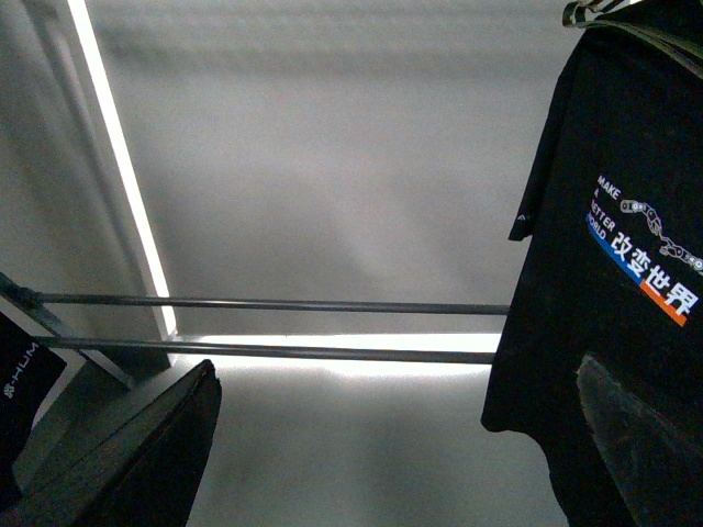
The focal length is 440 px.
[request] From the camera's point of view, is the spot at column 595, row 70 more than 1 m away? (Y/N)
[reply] N
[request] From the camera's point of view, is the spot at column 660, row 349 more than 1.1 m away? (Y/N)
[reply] N
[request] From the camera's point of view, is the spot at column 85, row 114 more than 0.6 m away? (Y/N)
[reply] Y
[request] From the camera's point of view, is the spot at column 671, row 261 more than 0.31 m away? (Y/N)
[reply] Y
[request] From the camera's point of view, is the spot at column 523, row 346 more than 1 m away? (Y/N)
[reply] N
